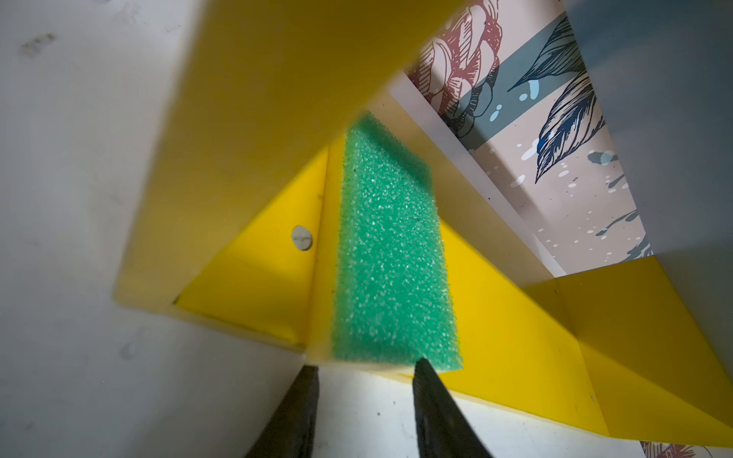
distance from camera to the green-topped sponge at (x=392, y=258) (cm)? 10.8
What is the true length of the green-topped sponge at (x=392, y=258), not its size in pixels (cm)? 10.7
